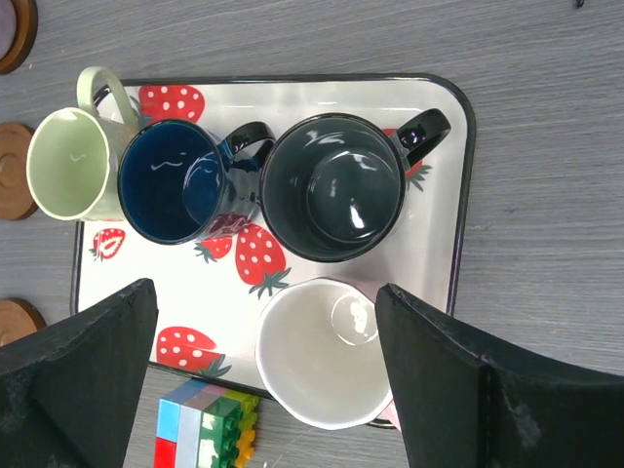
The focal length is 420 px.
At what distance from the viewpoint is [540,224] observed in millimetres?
309

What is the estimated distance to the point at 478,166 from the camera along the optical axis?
0.320 metres

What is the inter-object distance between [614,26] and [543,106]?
0.063 meters

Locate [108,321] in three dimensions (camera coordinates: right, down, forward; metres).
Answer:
(-0.051, 0.022, 0.101)

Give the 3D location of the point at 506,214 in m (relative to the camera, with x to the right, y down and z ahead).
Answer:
(0.138, -0.014, 0.315)

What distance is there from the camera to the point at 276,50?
0.362 m

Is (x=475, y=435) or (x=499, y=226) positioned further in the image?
(x=499, y=226)

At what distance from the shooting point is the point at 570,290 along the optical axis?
305 mm

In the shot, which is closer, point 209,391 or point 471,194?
point 471,194

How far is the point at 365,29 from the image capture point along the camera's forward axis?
341mm

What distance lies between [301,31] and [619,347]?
1.084ft

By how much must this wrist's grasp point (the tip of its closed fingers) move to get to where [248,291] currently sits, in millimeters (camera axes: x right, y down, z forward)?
(-40, 30, 219)

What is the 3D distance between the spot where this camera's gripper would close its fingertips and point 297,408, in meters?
0.119

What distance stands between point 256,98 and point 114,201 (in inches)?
5.75

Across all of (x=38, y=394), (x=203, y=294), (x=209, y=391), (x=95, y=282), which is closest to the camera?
(x=38, y=394)

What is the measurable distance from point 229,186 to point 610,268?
26.3 cm

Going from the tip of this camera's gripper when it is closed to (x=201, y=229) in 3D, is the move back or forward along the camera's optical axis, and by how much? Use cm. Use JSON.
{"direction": "forward", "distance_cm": 13.4}

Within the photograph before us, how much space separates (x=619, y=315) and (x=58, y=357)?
1.106ft

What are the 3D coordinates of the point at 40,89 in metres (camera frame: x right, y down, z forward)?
(-0.298, -0.159, 0.436)

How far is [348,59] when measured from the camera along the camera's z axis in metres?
0.345

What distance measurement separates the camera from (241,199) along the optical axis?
0.315m

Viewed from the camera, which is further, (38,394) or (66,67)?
(66,67)

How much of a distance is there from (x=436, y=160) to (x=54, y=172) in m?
0.311

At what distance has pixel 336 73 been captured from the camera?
34.7cm

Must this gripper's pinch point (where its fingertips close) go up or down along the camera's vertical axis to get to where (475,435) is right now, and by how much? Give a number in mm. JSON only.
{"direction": "down", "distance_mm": 18}

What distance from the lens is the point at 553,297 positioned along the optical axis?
307 mm

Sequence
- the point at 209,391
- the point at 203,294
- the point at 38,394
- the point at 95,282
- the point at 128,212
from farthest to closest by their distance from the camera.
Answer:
1. the point at 95,282
2. the point at 203,294
3. the point at 209,391
4. the point at 128,212
5. the point at 38,394
